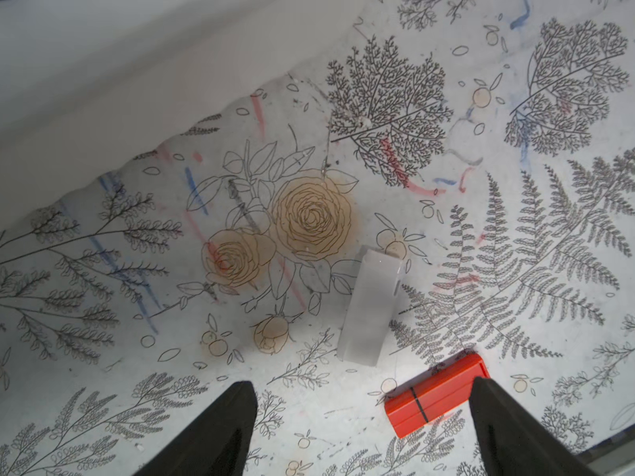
- lateral correction for the red usb flash drive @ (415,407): Right.
- EE-frame vertical error the red usb flash drive: 4 cm down.
- the red usb flash drive approach depth from the gripper tips: 2 cm.
